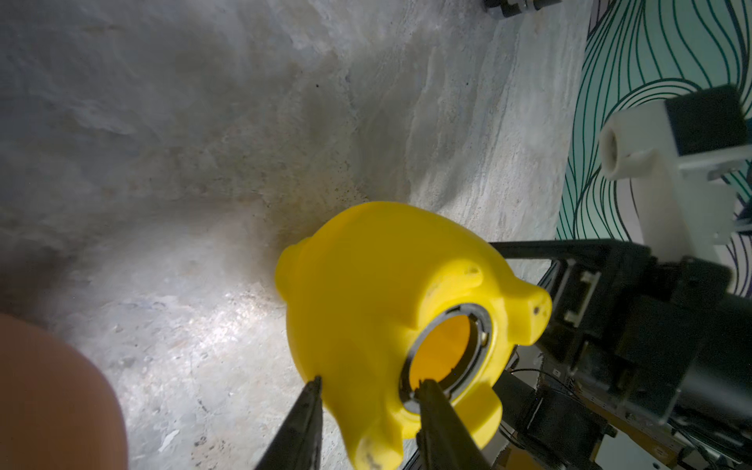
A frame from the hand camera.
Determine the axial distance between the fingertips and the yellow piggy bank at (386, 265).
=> 1.8 centimetres
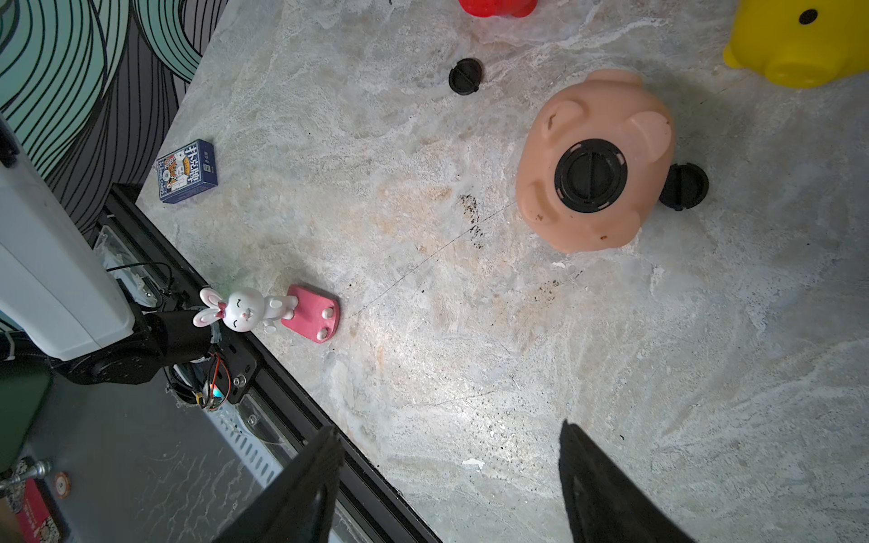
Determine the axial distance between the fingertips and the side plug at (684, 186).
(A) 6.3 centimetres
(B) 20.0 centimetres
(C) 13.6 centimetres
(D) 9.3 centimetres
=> (B) 20.0 centimetres
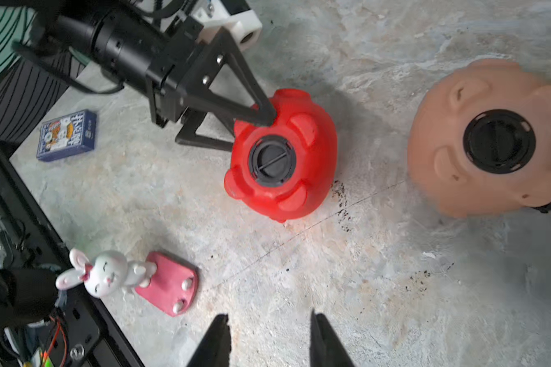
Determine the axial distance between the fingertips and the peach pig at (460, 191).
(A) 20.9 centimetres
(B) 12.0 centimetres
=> (B) 12.0 centimetres
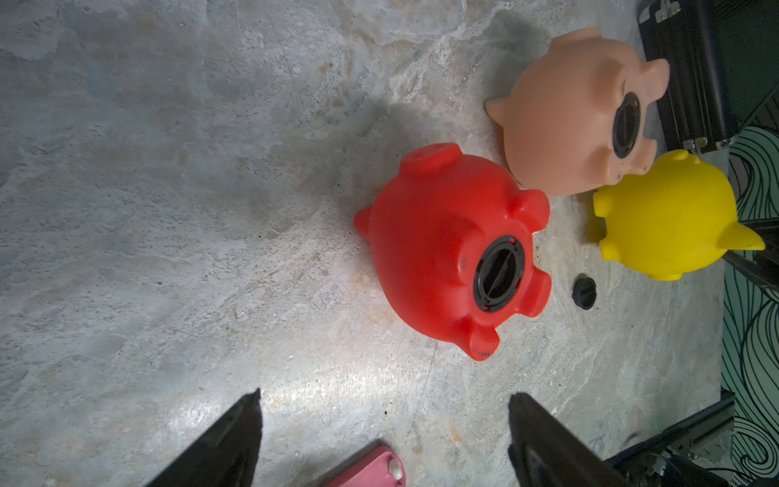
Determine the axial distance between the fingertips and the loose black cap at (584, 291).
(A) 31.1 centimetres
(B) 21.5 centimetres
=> (B) 21.5 centimetres
